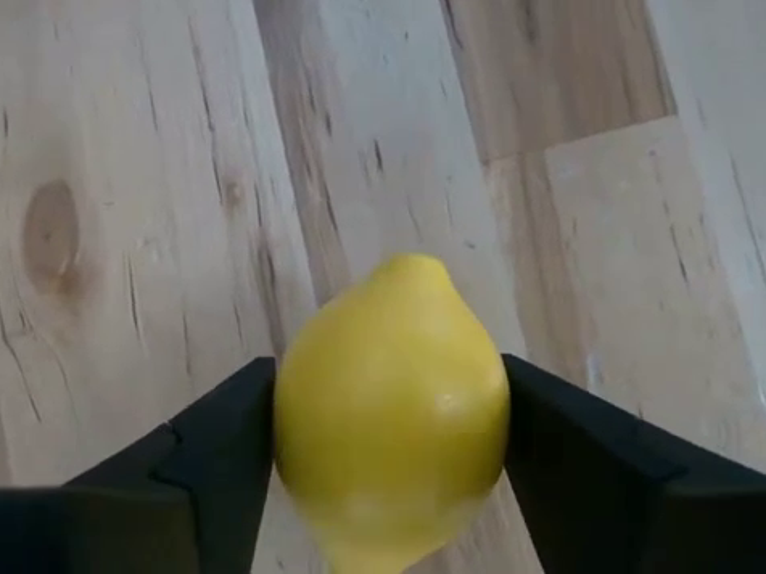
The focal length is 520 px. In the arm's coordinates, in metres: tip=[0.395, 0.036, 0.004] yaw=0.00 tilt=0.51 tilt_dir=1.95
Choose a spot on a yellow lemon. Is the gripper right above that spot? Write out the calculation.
Yellow lemon: at (391, 404)
Where the gripper would land: (392, 373)
Error right in the picture ≈ 0.003 m
Error up in the picture ≈ -0.004 m
Picture right, in the arm's axes = (cos(yaw), sin(yaw)) = (cos(0.00), sin(0.00)) = (1.000, 0.000)
Picture up, in the arm's axes = (-sin(yaw), cos(yaw)) = (0.000, 1.000)
Move = error right * picture right + error up * picture up = 0.003 * (1.000, 0.000) + (-0.004) * (0.000, 1.000) = (0.003, -0.004) m
Goal = tip + move = (0.395, 0.036) + (0.003, -0.004) = (0.398, 0.032) m
Length of the move = sqrt(0.003^2 + (-0.004)^2) = 0.005 m
Lined up (within 0.02 m)? 0.005 < 0.02, so yes
